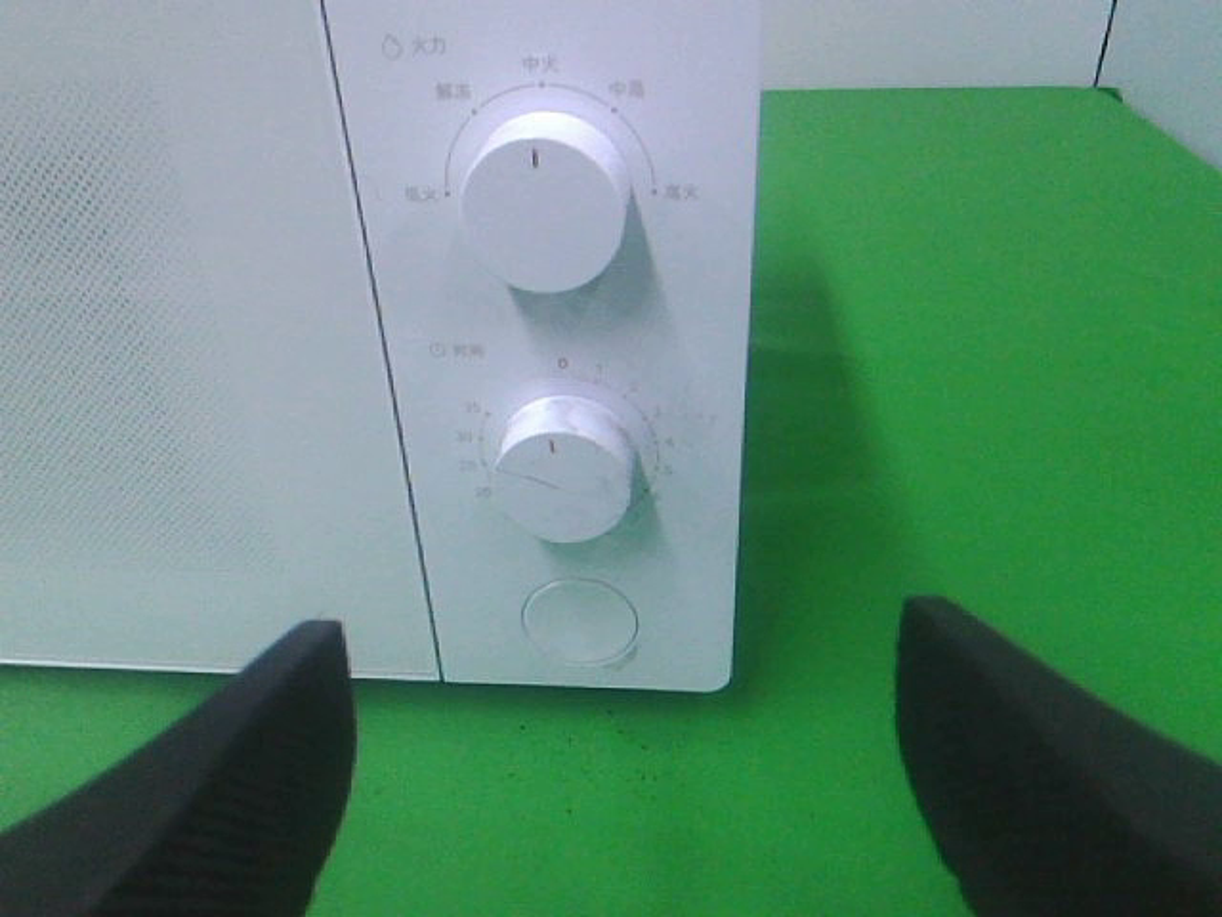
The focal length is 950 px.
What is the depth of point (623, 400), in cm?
24.8
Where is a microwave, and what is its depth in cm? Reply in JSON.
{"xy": [375, 281], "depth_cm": 23.7}
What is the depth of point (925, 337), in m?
0.535
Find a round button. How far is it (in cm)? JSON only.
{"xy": [579, 619], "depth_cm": 28.9}
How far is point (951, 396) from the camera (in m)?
0.482
